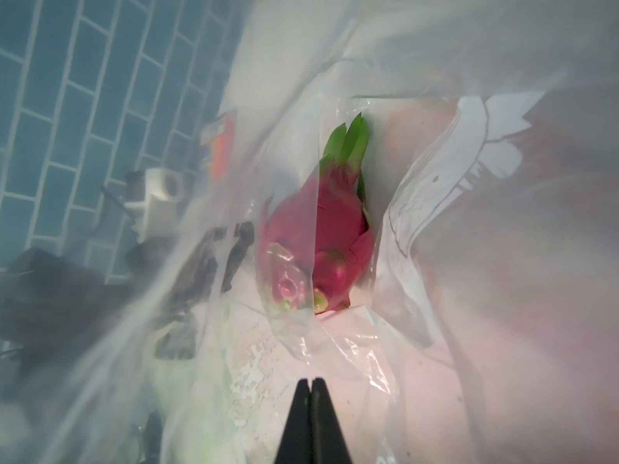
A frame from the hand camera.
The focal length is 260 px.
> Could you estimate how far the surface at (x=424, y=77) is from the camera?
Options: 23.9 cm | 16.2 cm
23.9 cm
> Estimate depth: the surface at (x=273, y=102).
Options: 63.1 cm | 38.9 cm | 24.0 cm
38.9 cm
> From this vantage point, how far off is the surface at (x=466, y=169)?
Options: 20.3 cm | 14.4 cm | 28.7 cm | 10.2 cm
20.3 cm
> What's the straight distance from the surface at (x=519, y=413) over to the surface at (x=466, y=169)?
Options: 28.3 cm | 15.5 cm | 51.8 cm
15.5 cm
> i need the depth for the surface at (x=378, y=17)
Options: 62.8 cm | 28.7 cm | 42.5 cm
28.7 cm
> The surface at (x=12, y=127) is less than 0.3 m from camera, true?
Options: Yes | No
No
